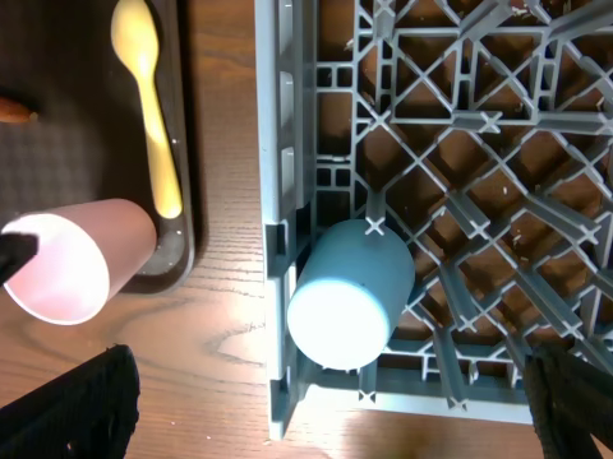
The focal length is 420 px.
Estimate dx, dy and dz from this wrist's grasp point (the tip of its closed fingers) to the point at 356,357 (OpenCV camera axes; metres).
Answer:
(0.024, 0.035, 0.130)

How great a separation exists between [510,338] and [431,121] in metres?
0.171

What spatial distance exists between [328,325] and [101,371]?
15.0 cm

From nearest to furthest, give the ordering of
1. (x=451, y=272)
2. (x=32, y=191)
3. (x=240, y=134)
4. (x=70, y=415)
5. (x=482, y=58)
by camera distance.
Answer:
(x=70, y=415)
(x=482, y=58)
(x=451, y=272)
(x=240, y=134)
(x=32, y=191)

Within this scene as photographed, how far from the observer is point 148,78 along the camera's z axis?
0.302 metres

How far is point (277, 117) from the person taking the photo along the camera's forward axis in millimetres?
205

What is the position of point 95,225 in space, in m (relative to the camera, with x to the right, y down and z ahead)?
(-0.135, -0.003, 0.269)

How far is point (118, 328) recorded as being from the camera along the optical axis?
14.92 inches

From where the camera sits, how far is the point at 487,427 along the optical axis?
0.342m

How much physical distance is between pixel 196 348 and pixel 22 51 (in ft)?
0.892

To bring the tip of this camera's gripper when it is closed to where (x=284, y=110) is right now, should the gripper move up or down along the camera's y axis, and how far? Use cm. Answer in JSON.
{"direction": "up", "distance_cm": 9.6}

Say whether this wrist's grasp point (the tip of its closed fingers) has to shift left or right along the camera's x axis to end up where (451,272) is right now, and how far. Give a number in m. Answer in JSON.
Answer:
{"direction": "right", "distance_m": 0.096}

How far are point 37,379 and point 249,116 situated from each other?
1.107ft

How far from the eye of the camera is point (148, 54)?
295 mm

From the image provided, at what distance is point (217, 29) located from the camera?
29.1cm

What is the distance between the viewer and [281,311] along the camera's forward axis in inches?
9.27

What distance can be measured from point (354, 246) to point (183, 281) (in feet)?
0.529

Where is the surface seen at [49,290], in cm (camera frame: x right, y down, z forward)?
(-16.4, 3.9, 27.0)

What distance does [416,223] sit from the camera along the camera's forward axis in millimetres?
301

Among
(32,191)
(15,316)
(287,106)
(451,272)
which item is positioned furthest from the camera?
(15,316)

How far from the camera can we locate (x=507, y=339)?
11.90 inches

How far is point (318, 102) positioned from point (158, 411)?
32.1 centimetres

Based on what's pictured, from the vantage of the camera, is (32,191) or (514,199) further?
(32,191)

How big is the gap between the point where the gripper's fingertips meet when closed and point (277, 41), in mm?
163

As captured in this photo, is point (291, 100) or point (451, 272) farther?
point (451, 272)

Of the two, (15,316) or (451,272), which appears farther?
(15,316)

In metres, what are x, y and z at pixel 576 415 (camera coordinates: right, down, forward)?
(0.047, 0.032, 0.069)
